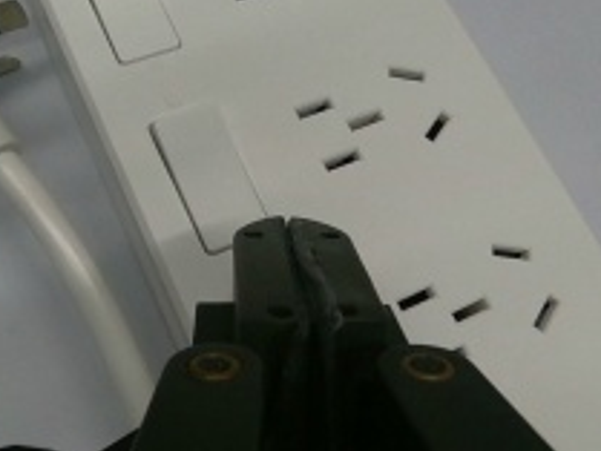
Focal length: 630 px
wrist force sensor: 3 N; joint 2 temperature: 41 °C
How far is the power strip near [438, 193] from where the picture was taken?
129 millimeters
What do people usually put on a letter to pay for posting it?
A postage stamp
I want to know how far the rocker switch near [205, 176] is from the camera.
120 millimeters
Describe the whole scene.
A white power strip with socket slots and flat switches lies on a pale grey surface. A dark gripper with closed jaws reaches in from the bottom, its tips near one of the switches. A thick white cable curves along the left side.
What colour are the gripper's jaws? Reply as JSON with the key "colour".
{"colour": "black"}
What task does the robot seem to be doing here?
Pressing a switch on a power strip
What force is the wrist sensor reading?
The wrist force sensor is reading 3 N.
